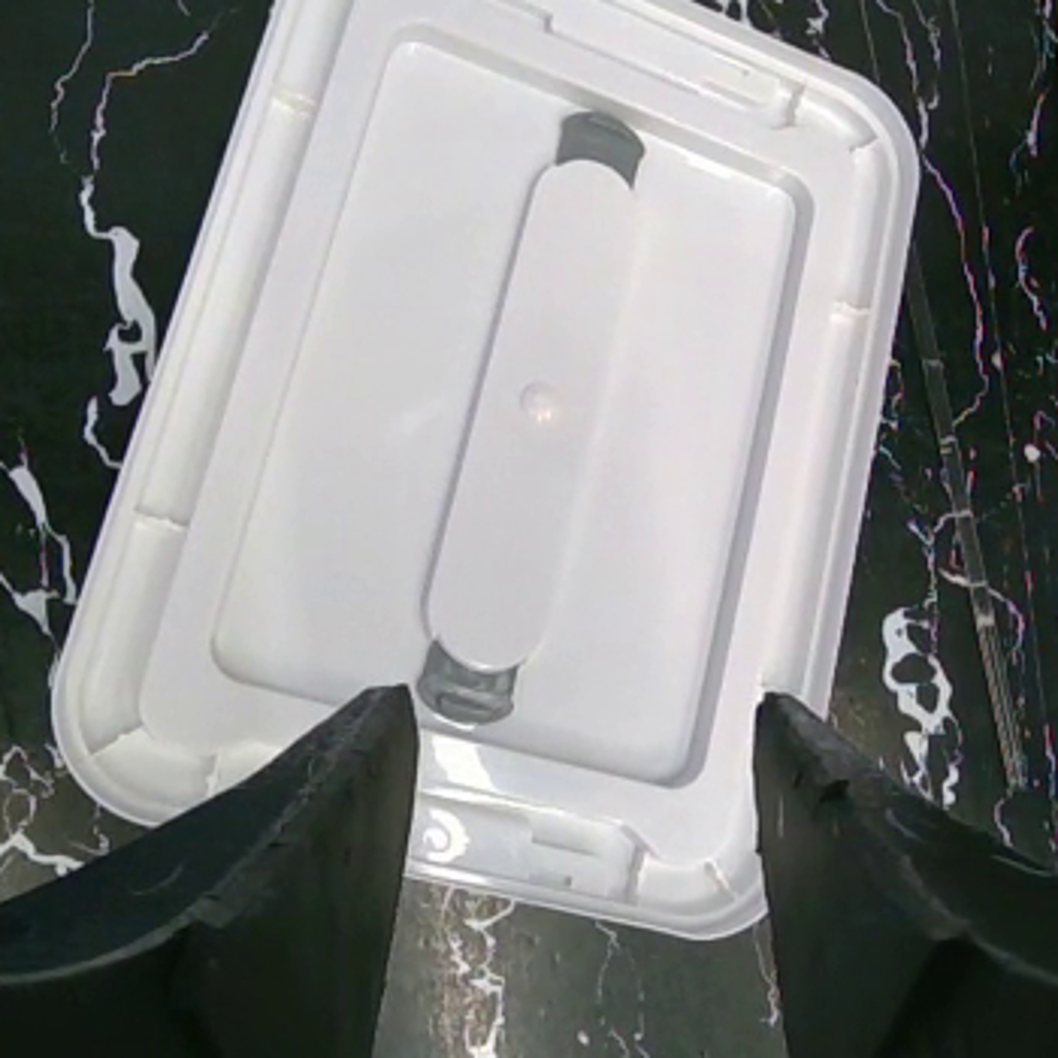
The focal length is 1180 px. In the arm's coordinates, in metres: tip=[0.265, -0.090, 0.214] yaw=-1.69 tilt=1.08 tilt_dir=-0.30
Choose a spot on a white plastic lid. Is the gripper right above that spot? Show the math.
White plastic lid: at (533, 373)
Spot straight below the gripper: (357, 753)
Offset right in the image ≈ 0.047 m
Offset up in the image ≈ 0.117 m
Image right, in the arm's axes = (cos(yaw), sin(yaw)) = (cos(-1.69), sin(-1.69)) = (-0.119, -0.993)
Image up, in the arm's axes = (-sin(yaw), cos(yaw)) = (0.993, -0.119)
Move = offset right × image right + offset up × image up = 0.047 × (-0.119, -0.993) + 0.117 × (0.993, -0.119) = (0.111, -0.061) m
New position = tip + move = (0.265, -0.090) + (0.111, -0.061) = (0.376, -0.151) m
Length of the move = √(0.111² + (-0.061)²) = 0.127 m
Lined up (within 0.02 m)? 0.127 ≥ 0.02, so no
